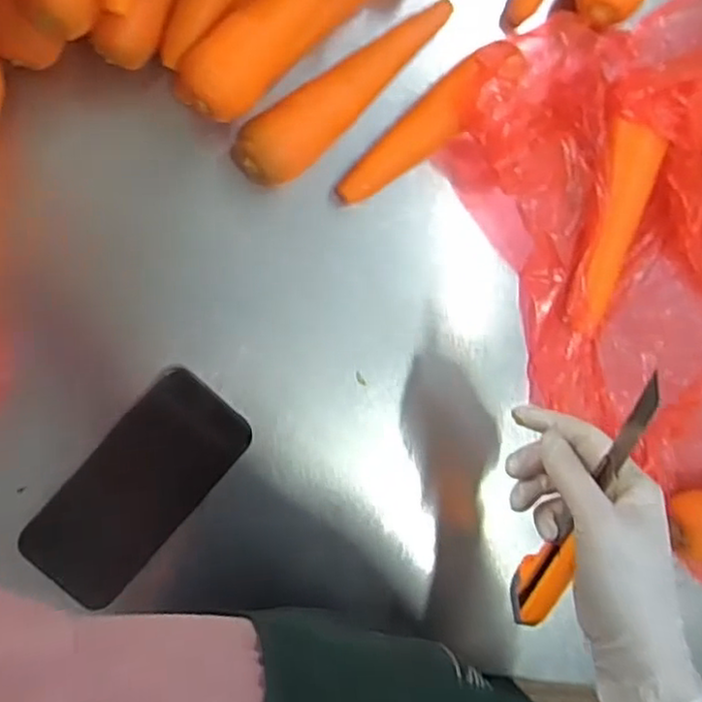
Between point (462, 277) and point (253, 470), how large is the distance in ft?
0.699

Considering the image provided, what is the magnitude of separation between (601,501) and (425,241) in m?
0.220

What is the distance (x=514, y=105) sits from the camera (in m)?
0.451

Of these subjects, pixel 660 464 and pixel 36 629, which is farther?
pixel 660 464

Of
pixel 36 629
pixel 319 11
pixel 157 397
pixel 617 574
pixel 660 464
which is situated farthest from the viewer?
pixel 660 464

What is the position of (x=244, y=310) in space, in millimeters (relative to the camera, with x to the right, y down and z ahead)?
(-79, -30, 492)

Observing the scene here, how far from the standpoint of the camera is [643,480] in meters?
0.393

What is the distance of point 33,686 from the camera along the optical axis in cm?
18.9

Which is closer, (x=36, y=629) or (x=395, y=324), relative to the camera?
(x=36, y=629)

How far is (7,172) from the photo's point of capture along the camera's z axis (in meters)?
0.431

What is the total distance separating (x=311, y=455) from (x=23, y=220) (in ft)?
0.865

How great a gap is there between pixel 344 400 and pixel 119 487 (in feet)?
0.558

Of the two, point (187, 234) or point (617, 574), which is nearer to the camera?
point (617, 574)

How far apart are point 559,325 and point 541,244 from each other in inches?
2.46

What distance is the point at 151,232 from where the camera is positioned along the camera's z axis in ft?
1.557

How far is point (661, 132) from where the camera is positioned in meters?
0.484

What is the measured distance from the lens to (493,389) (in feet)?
1.726

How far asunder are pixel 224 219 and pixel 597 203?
0.275 m

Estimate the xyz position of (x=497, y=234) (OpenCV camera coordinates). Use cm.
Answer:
(11.1, -9.0, 51.8)

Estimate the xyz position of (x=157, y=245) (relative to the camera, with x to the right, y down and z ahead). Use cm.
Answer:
(-14.1, -7.7, 47.7)

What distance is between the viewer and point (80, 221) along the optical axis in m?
0.459

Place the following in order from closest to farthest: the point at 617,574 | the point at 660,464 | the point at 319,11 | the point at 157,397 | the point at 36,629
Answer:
the point at 36,629
the point at 617,574
the point at 319,11
the point at 157,397
the point at 660,464

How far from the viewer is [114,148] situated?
0.457 meters
